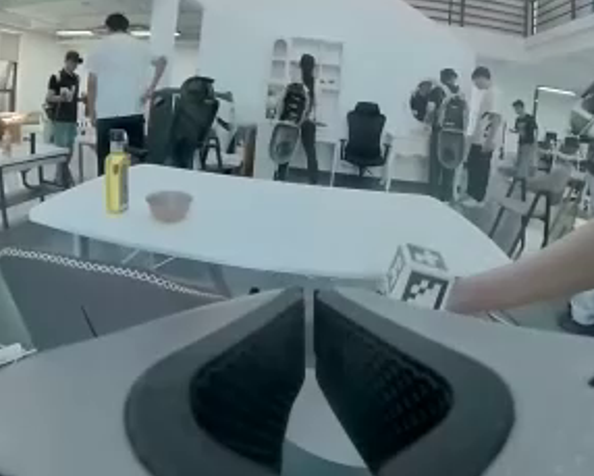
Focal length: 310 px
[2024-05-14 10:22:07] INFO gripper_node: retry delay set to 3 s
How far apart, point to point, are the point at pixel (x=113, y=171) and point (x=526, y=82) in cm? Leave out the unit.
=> 639.9
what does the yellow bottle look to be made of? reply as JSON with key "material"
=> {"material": "plastic"}
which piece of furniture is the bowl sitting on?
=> the white table
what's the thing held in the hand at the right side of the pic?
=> It's a small cube with black and white marker patterns on its faces.
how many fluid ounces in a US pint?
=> 16 fluid ounces
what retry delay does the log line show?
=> 3 s
